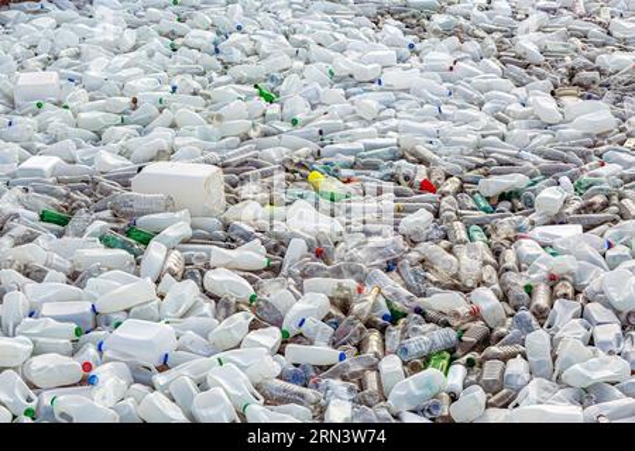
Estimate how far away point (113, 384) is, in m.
4.020
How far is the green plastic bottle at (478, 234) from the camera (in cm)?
523.0
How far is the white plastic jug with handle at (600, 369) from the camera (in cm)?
405.1
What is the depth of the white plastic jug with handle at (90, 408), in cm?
384.8
